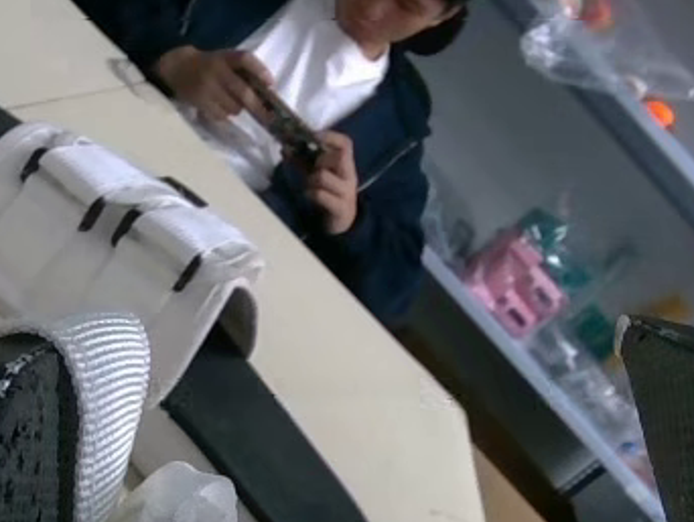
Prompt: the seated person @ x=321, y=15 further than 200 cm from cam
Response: No.

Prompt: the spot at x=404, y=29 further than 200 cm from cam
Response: No.

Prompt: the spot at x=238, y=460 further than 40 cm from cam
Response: No.

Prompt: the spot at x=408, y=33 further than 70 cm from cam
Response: Yes.

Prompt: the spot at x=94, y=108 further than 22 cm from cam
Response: Yes.

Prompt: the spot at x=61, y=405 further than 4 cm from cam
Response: Yes.

